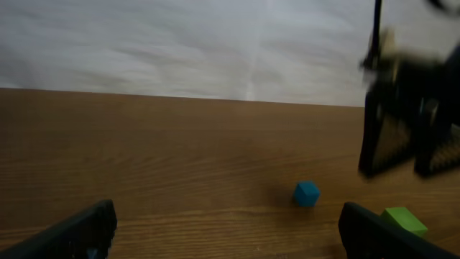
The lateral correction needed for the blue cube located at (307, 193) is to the right.
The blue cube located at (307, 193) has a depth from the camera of 348 millimetres.
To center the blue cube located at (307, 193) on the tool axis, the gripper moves 110 millimetres to the right and 167 millimetres down.
